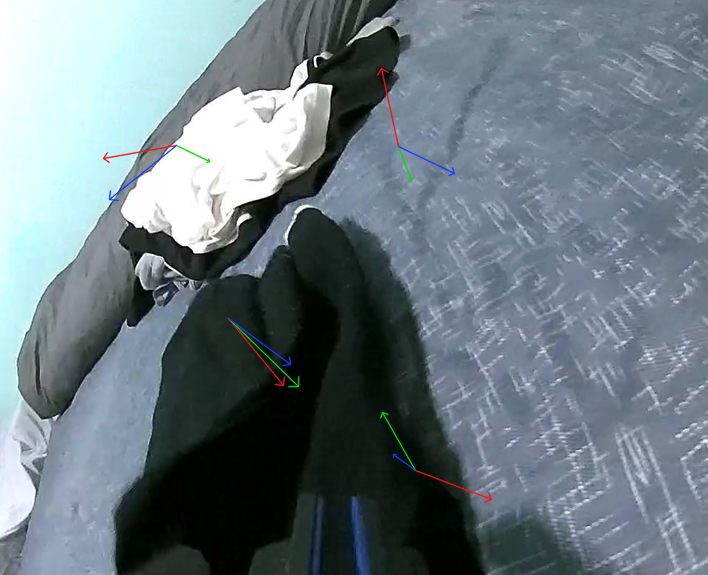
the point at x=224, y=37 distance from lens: 97 centimetres.
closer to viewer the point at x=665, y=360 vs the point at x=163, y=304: The point at x=665, y=360.
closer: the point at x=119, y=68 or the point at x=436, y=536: The point at x=436, y=536.
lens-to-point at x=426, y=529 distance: 14 centimetres.
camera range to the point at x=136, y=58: 96 centimetres.
